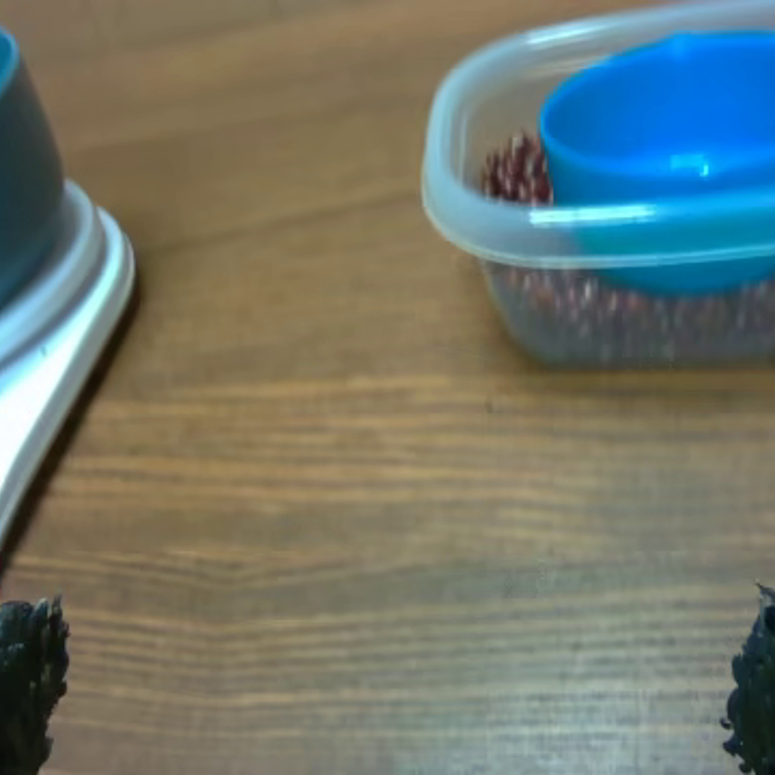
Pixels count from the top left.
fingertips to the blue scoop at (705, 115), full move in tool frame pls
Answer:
right: 9.8 cm, up: 5.7 cm, forward: 17.8 cm
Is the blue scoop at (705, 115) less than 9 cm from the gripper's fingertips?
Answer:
no
